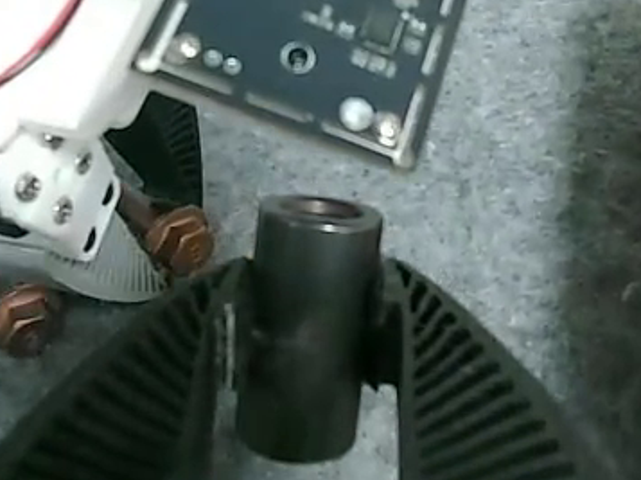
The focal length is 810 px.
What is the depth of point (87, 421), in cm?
8.4
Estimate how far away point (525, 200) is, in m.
0.221
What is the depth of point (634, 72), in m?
0.249
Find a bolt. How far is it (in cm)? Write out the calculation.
Position in the image: (22, 319)
Edge pixels: (21, 357), (23, 285)
Span in the image = sqrt((23 - 21)**2 + (357 - 285)**2) = 72 px
Physical span ~ 1.7 cm
Distance from the camera = focal length * physical span / span in the image = 810 * 1.7 / 72 = 19.1 cm
